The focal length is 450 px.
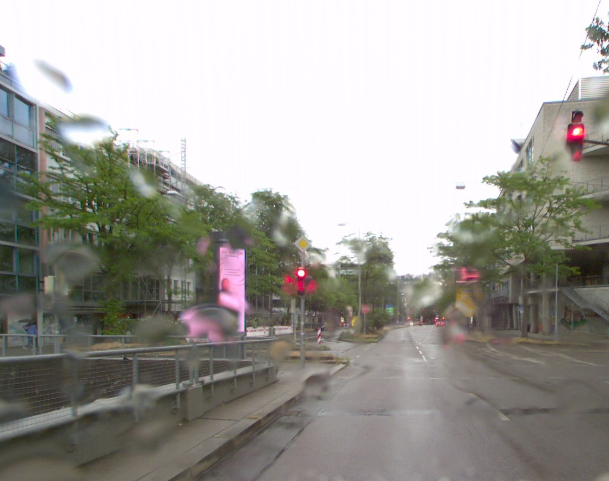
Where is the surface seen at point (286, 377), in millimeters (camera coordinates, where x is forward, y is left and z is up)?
(11752, 436, -3544)

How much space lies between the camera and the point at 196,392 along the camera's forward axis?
710cm

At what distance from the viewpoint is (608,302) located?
36.1 m

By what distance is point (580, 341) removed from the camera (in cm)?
3025

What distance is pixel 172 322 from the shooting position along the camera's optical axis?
37662 millimetres

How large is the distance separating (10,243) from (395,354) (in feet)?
79.2

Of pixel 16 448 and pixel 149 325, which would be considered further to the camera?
pixel 149 325

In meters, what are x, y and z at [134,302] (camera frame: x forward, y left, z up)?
(43.77, 14.64, -5.79)

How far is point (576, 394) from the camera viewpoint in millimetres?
8492

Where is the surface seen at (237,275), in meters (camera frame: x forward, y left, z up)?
(18.96, 2.49, -1.45)

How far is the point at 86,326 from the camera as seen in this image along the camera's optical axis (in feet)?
142

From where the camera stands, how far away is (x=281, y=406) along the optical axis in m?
8.03

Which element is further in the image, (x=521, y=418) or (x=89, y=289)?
(x=89, y=289)

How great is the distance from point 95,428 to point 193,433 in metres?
1.39

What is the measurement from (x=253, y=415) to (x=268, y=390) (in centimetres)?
261

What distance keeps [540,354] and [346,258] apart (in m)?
29.0

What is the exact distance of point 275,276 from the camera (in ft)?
214

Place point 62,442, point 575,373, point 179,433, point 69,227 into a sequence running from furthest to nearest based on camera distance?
point 69,227, point 575,373, point 179,433, point 62,442

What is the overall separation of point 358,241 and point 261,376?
4007 cm

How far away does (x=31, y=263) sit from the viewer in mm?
33341

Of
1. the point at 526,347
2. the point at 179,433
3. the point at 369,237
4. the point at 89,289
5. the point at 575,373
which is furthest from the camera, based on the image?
the point at 369,237

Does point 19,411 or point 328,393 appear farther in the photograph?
point 328,393

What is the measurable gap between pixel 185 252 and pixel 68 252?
7.70 m
